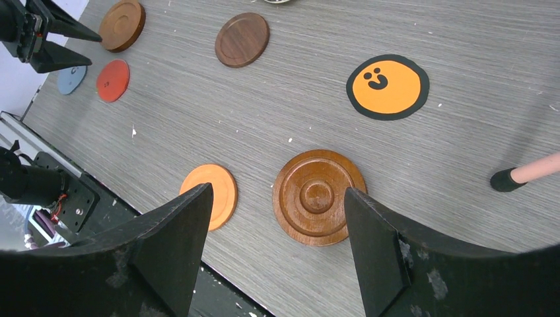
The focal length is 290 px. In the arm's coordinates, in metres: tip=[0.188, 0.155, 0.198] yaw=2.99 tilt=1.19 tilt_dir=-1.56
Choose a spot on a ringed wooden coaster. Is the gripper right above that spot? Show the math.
Ringed wooden coaster: pixel (315, 177)
Where the gripper would land: (342, 217)
Offset right in the image ~ -0.026 m
Offset up in the image ~ 0.046 m
Image right, in the arm's axes = (cos(yaw), sin(yaw)) = (cos(2.99), sin(2.99)) = (-0.989, 0.151)
Image up, in the arm's axes = (-sin(yaw), cos(yaw)) = (-0.151, -0.989)
Move = offset right * image right + offset up * image up = -0.026 * (-0.989, 0.151) + 0.046 * (-0.151, -0.989) = (0.019, -0.049) m
Goal = tip + move = (0.188, 0.155) + (0.019, -0.049) = (0.207, 0.106) m
Distance to move = sqrt(0.019**2 + (-0.049)**2) = 0.053 m
Lined up (within 0.02 m)? 0.053 >= 0.02, so no
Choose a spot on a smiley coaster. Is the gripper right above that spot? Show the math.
Smiley coaster: pixel (387, 85)
Where the gripper would land: (342, 217)
Offset right in the image ~ 0.061 m
Offset up in the image ~ 0.149 m
Image right, in the arm's axes = (cos(yaw), sin(yaw)) = (cos(2.99), sin(2.99)) = (-0.989, 0.151)
Image up, in the arm's axes = (-sin(yaw), cos(yaw)) = (-0.151, -0.989)
Move = offset right * image right + offset up * image up = 0.061 * (-0.989, 0.151) + 0.149 * (-0.151, -0.989) = (-0.083, -0.138) m
Goal = tip + move = (0.188, 0.155) + (-0.083, -0.138) = (0.105, 0.017) m
Distance to move = sqrt((-0.083)**2 + (-0.138)**2) = 0.161 m
Lined up (within 0.02 m)? 0.161 >= 0.02, so no
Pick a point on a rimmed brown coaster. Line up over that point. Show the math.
Rimmed brown coaster: pixel (242, 39)
Where the gripper would land: (342, 217)
Offset right in the image ~ -0.131 m
Offset up in the image ~ 0.260 m
Image right, in the arm's axes = (cos(yaw), sin(yaw)) = (cos(2.99), sin(2.99)) = (-0.989, 0.151)
Image up, in the arm's axes = (-sin(yaw), cos(yaw)) = (-0.151, -0.989)
Move = offset right * image right + offset up * image up = -0.131 * (-0.989, 0.151) + 0.260 * (-0.151, -0.989) = (0.090, -0.277) m
Goal = tip + move = (0.188, 0.155) + (0.090, -0.277) = (0.278, -0.122) m
Distance to move = sqrt(0.090**2 + (-0.277)**2) = 0.291 m
Already lined up (within 0.02 m)? 0.291 >= 0.02, so no
